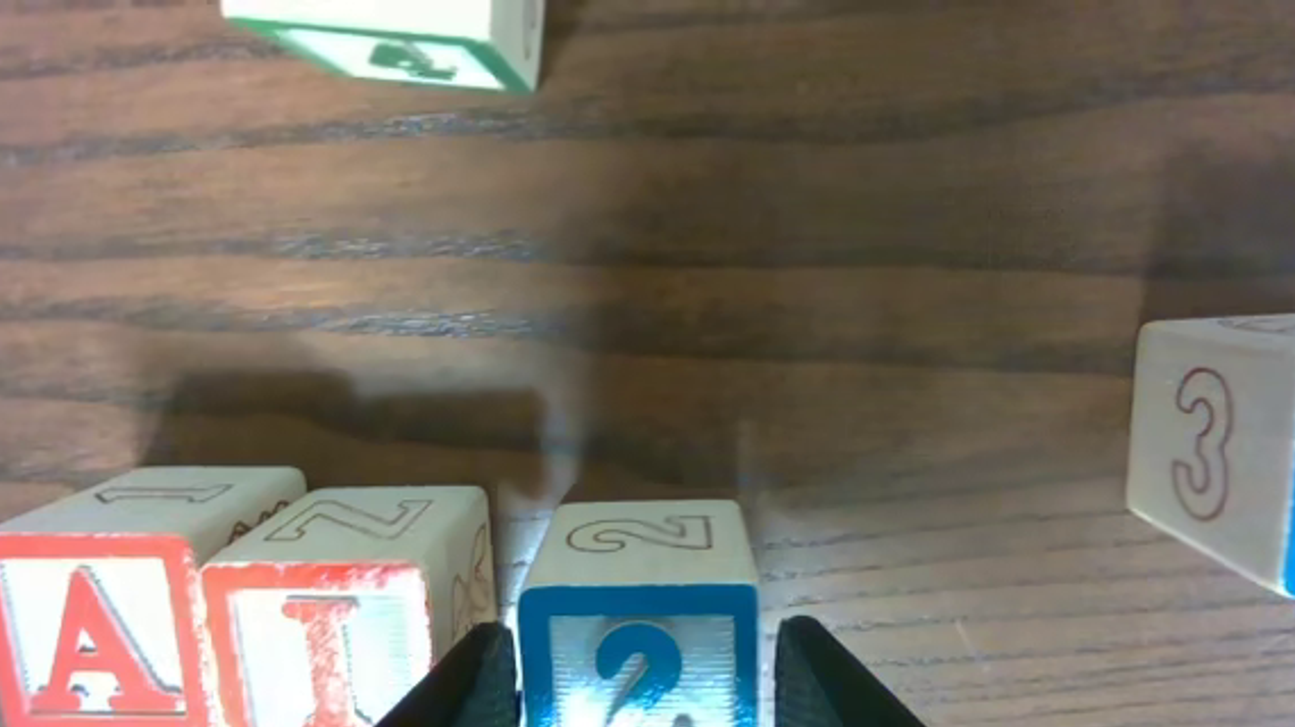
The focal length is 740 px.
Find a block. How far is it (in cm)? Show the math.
Pixel: (639, 594)
Endpoints: (521, 646), (757, 646)
Span in pixels = 757 - 521 = 236 px
Physical span ≈ 2.8 cm
Depth = focal length · physical span / span in pixels = 740 · 2.8 / 236 = 8.8 cm
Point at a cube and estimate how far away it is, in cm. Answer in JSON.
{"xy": [353, 587], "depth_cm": 9.1}
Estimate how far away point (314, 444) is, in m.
0.12
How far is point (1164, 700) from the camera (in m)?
0.12
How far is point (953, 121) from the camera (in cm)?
10.5
